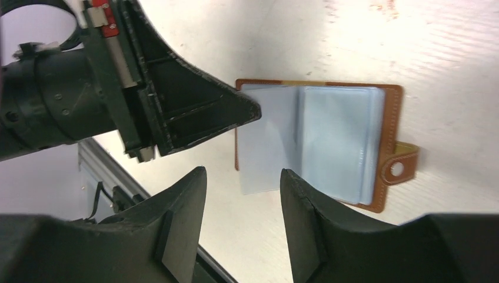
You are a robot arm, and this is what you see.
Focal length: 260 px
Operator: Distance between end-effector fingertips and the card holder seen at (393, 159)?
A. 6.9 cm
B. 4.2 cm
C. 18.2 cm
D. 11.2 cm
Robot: D. 11.2 cm
